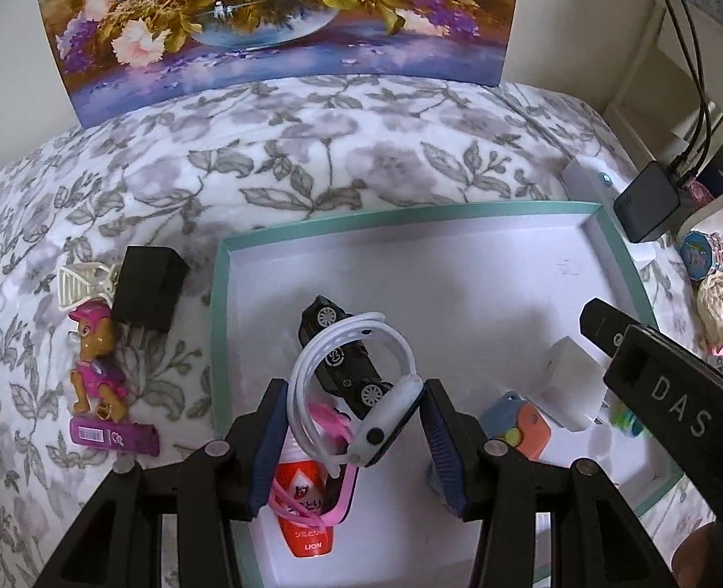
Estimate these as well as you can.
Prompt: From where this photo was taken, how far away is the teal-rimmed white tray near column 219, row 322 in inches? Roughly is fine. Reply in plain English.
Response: 7 inches or so.

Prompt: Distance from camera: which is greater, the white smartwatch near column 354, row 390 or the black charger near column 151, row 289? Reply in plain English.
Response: The black charger, I'd say.

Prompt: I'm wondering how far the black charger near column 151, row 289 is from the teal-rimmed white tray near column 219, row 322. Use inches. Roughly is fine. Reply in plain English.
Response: That's roughly 2 inches.

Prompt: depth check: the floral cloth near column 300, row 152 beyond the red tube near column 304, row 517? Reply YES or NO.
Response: YES

